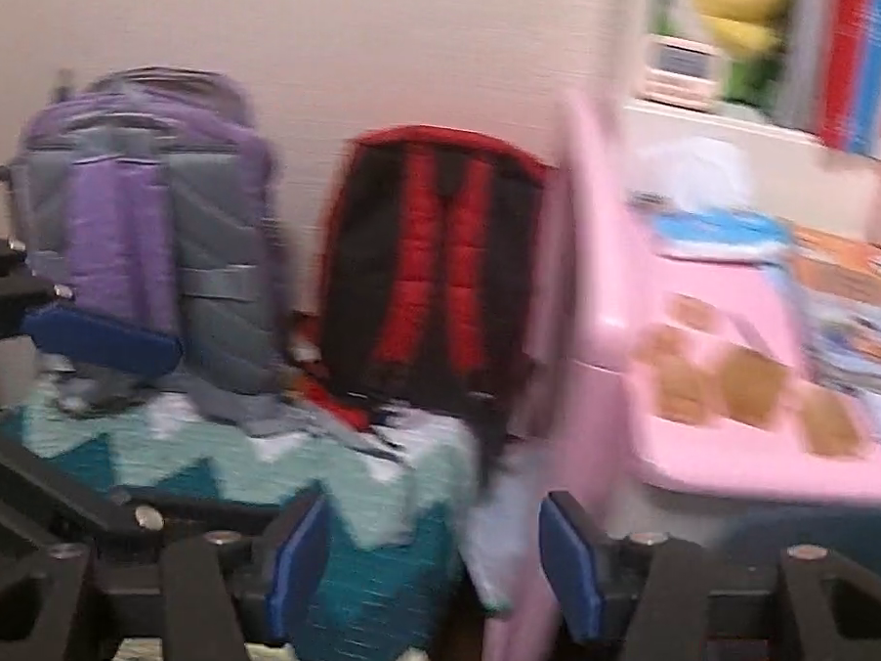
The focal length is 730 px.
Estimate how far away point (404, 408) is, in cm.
91.0
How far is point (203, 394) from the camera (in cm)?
88.7
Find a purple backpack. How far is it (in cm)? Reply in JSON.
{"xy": [157, 199], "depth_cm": 72.0}
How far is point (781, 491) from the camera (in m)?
0.359
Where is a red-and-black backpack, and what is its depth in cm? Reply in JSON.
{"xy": [433, 268], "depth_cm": 85.0}
